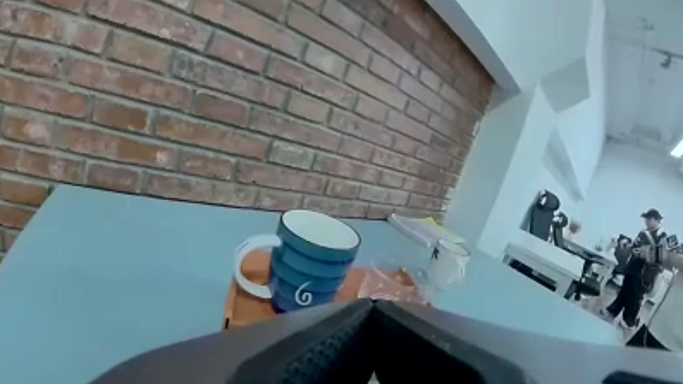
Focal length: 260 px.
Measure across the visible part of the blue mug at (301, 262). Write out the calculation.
True size ≈ 8.3 cm
Endpoints: (252, 238), (341, 282)
Apparent size = √((341 − 252)² + (282 − 238)²) = 99 px
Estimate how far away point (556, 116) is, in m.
1.162
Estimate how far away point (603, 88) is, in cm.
248.4
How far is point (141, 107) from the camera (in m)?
0.372
